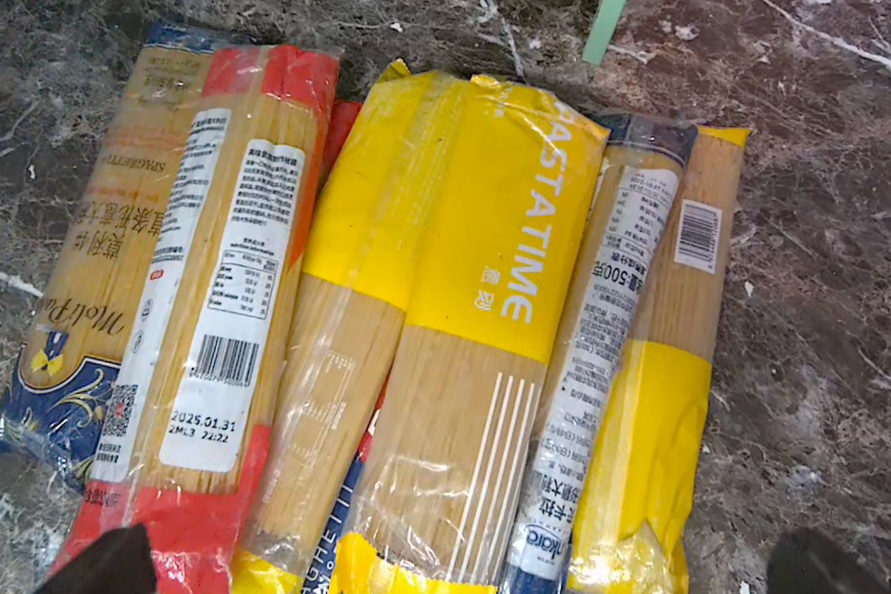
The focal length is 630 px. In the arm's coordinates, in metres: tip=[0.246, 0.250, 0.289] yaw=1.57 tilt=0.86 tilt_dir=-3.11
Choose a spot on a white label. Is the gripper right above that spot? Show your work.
White label: at (646, 192)
Spot straight below the gripper: (467, 508)
Gap right in the picture ≈ 0.103 m
Gap up in the picture ≈ 0.150 m
Picture right, in the arm's axes = (cos(yaw), sin(yaw)) = (cos(1.57), sin(1.57)) = (0.001, 1.000)
Picture up, in the arm's axes = (-sin(yaw), cos(yaw)) = (-1.000, 0.001)
Move = gap right * picture right + gap up * picture up = 0.103 * (0.001, 1.000) + 0.150 * (-1.000, 0.001) = (-0.150, 0.103) m
New position = tip + move = (0.246, 0.250) + (-0.150, 0.103) = (0.096, 0.353) m
Length of the move = sqrt((-0.150)^2 + 0.103^2) = 0.182 m
Lined up (within 0.02 m)? 0.182 >= 0.02, so no
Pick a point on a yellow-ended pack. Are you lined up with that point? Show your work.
Yellow-ended pack: at (627, 566)
Spot straight below the gripper: (467, 508)
Gap right in the picture ≈ 0.078 m
Gap up in the picture ≈ -0.027 m
Picture right, in the arm's axes = (cos(yaw), sin(yaw)) = (cos(1.57), sin(1.57)) = (0.001, 1.000)
Picture up, in the arm's axes = (-sin(yaw), cos(yaw)) = (-1.000, 0.001)
Move = gap right * picture right + gap up * picture up = 0.078 * (0.001, 1.000) + (-0.027) * (-1.000, 0.001) = (0.027, 0.078) m
New position = tip + move = (0.246, 0.250) + (0.027, 0.078) = (0.273, 0.328) m
Length of the move = sqrt(0.027^2 + 0.078^2) = 0.083 m
Lined up (within 0.02 m)? 0.083 >= 0.02, so no
